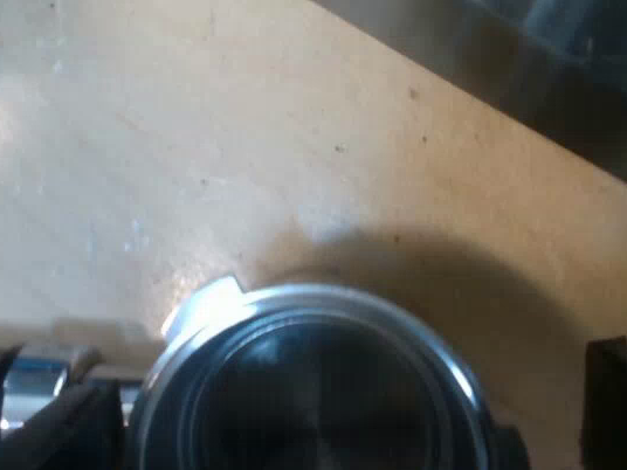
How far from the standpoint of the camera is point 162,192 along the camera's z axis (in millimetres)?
147

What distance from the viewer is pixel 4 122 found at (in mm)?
151

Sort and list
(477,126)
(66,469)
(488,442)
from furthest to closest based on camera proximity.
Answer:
(477,126) > (488,442) > (66,469)

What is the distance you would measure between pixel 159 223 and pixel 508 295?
0.071m

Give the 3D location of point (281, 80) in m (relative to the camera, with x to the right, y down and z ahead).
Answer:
(-0.006, -0.030, 0.141)

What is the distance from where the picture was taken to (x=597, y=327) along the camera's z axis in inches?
5.34

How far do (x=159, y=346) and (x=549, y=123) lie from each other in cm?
9.0

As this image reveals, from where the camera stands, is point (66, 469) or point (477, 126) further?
point (477, 126)

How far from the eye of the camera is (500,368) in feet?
0.456

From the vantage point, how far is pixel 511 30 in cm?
13.4

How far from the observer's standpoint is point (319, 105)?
0.461ft

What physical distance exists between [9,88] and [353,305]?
0.292ft

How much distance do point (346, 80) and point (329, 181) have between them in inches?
0.78

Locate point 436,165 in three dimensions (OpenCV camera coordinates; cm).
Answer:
(2.4, -1.3, 13.8)

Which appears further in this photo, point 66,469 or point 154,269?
point 154,269

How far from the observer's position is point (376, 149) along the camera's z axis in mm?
139

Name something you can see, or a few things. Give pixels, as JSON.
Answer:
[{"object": "round basket", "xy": [298, 306]}]

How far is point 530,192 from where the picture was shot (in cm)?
13.6
